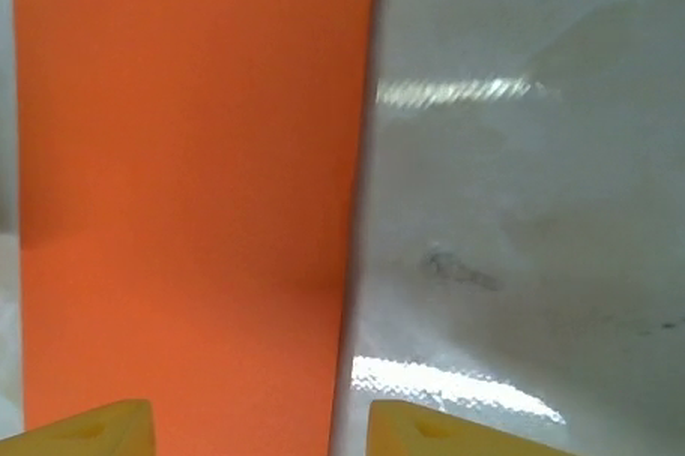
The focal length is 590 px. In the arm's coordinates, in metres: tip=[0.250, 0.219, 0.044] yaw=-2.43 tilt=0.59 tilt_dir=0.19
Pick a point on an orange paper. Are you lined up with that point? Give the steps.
Orange paper: pixel (199, 140)
Where the gripper would land: (344, 351)
Offset right in the picture ≈ -0.034 m
Offset up in the picture ≈ 0.043 m
Picture right, in the arm's axes = (cos(yaw), sin(yaw)) = (cos(-2.43), sin(-2.43)) = (-0.757, -0.653)
Picture up, in the arm's axes = (-sin(yaw), cos(yaw)) = (0.653, -0.757)
Move = offset right × picture right + offset up × picture up = -0.034 × (-0.757, -0.653) + 0.043 × (0.653, -0.757) = (0.054, -0.010) m
Target = tip + move = (0.250, 0.219) + (0.054, -0.010) = (0.304, 0.209) m
Distance to move = √(0.054² + (-0.010)²) = 0.055 m
Lined up (within 0.02 m)? 0.055 ≥ 0.02, so no
